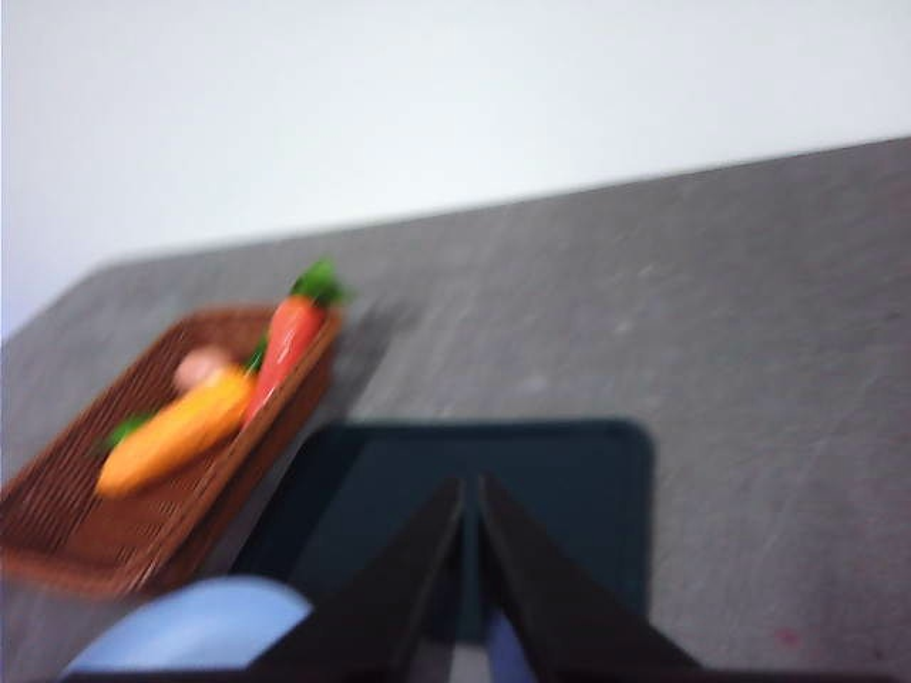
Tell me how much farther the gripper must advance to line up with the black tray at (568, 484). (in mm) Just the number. 241
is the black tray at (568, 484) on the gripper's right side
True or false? true
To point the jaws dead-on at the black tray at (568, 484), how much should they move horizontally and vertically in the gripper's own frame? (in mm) 64 right, 161 down
